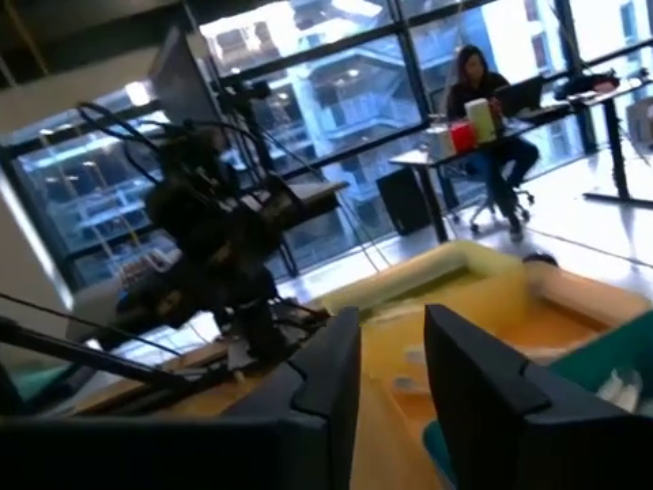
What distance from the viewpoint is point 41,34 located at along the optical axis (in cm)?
301.8

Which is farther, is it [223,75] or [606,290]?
[223,75]

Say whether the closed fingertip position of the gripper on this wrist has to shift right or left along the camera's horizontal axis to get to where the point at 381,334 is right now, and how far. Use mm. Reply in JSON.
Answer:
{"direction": "right", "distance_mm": 48}

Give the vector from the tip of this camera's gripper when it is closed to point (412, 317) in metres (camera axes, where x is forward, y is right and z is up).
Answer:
(0.422, 0.087, -0.070)

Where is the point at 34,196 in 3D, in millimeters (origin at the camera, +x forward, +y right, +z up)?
(3280, -2080, 346)

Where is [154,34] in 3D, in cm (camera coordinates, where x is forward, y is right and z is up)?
(313.3, -119.0, 146.2)

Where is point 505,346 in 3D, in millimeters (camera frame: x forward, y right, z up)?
(78, 33, -18)

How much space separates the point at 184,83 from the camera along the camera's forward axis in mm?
1208

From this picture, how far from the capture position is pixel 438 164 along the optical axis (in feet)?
7.36

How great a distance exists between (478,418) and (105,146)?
12.039 ft

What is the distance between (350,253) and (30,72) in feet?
8.49

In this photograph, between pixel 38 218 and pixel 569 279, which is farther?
pixel 38 218

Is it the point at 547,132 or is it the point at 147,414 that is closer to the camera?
the point at 147,414

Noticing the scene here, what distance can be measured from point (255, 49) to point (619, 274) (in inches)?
113.41

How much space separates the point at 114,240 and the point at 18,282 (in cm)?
65.3

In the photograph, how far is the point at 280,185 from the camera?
427 mm

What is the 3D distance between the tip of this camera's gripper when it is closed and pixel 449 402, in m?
0.03

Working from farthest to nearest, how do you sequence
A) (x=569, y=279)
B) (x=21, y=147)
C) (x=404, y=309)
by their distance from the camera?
1. (x=21, y=147)
2. (x=404, y=309)
3. (x=569, y=279)

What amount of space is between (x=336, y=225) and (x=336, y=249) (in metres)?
0.21

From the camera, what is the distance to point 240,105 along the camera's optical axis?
1.39 m

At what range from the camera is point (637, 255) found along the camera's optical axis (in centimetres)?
218.7

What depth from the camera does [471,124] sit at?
2.31 m

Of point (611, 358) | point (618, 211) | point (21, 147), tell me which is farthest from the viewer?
point (21, 147)

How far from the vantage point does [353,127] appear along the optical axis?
3.59m

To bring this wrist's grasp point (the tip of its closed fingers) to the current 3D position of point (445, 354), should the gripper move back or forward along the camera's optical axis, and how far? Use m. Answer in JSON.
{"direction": "back", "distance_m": 0.021}

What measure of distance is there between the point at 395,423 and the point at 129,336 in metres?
0.70

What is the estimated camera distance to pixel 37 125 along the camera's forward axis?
10.273 feet
